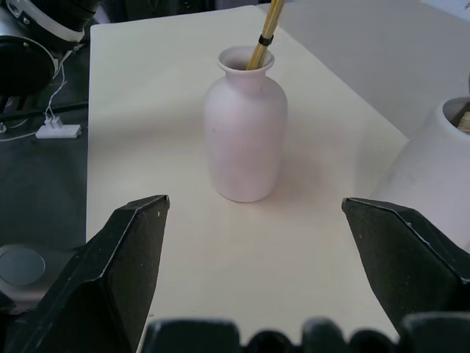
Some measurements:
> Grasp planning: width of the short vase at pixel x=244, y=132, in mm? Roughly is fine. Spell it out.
seventy-one millimetres
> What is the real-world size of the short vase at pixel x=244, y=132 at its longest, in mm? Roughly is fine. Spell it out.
one hundred forty-six millimetres
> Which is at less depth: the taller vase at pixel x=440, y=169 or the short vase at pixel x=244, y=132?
the taller vase
